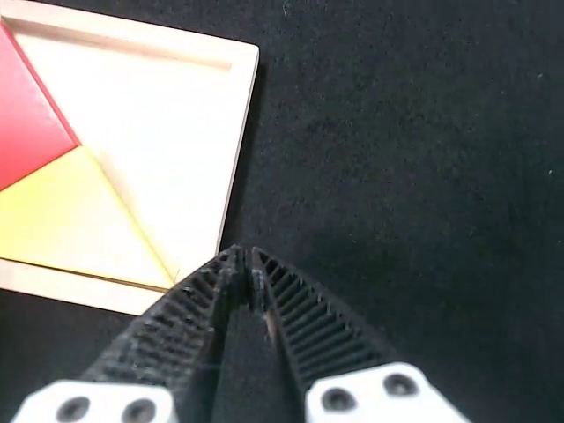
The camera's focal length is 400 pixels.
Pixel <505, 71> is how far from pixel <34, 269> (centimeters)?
22 centimeters

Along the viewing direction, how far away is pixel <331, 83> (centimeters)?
18 centimeters

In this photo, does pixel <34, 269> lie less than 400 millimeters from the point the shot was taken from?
yes

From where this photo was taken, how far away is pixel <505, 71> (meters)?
0.19 meters

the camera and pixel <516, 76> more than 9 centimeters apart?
yes

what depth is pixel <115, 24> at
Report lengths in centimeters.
18 centimeters

